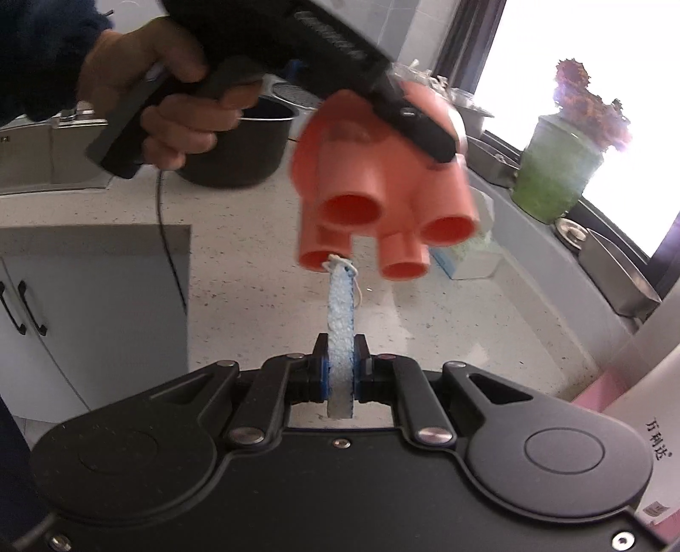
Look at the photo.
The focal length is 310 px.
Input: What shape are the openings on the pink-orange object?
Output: They are round, like the ends of short tubes.
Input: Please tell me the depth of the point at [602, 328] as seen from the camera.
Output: About 0.291 meters from the camera.
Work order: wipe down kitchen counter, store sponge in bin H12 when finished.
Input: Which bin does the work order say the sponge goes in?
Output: The sponge goes in bin H12.
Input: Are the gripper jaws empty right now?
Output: No, they're holding something.
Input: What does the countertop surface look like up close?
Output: Pale with small dark speckles.
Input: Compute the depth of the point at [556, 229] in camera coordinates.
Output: I'd estimate 0.396 meters.
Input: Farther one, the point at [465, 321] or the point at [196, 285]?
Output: Looks like the point at [465, 321].
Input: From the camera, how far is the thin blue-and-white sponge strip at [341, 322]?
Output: Approximately 0.113 meters.
